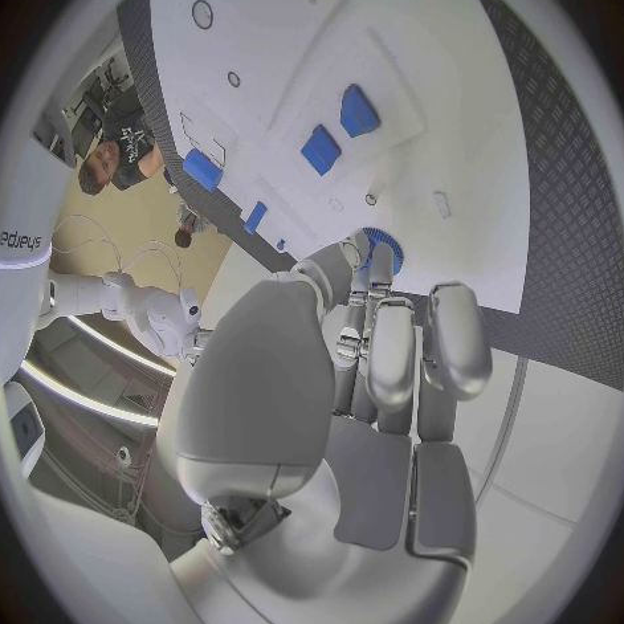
If you measured straight from the surface at (266,172) to the surface at (191,259) with a ruler, what would you get (centimeters)? Digits only.
266.1
Is the surface at (266,172) out past 40 cm from the camera? (yes/no)
No.
Estimate the camera's range to the surface at (323,130). Measure in centimeters. Digits only.
9.8
dist the surface at (323,130) to the surface at (371,178) (centimeters)? Digits only.
4.6
I want to know how far the surface at (255,208) is from the camera. Measure in centimeters. Digits only.
22.9
